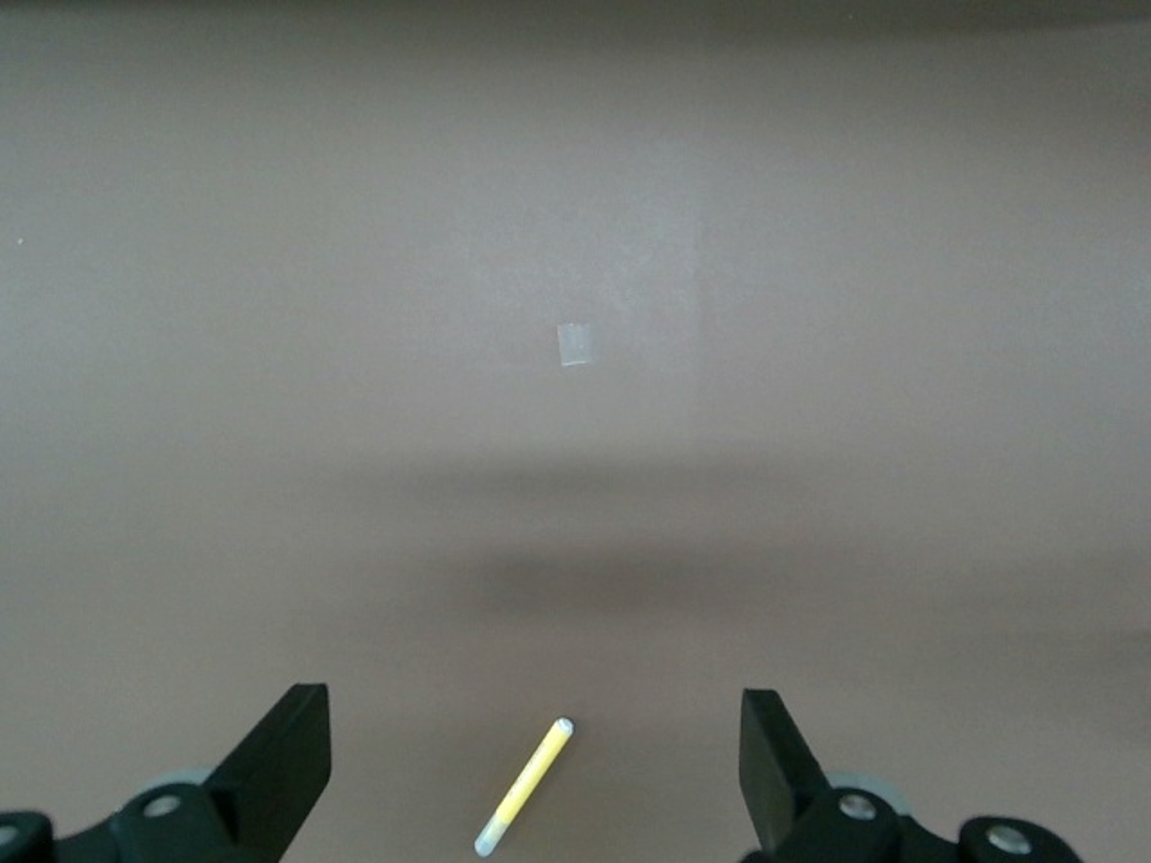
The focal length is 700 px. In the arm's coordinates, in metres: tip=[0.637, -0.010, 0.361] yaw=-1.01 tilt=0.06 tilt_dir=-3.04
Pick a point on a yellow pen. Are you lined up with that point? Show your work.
Yellow pen: at (562, 729)
Where the gripper would land: (580, 452)
Gap right in the picture ≈ -0.017 m
Gap up in the picture ≈ -0.219 m
Picture right, in the arm's axes = (cos(yaw), sin(yaw)) = (cos(-1.01), sin(-1.01)) = (0.532, -0.847)
Picture up, in the arm's axes = (-sin(yaw), cos(yaw)) = (0.847, 0.532)
Move = gap right * picture right + gap up * picture up = -0.017 * (0.532, -0.847) + (-0.219) * (0.847, 0.532) = (-0.195, -0.102) m
Goal = tip + move = (0.637, -0.010) + (-0.195, -0.102) = (0.442, -0.112) m
Length of the move = sqrt((-0.195)^2 + (-0.102)^2) = 0.220 m
Lined up (within 0.02 m)? 0.220 >= 0.02, so no
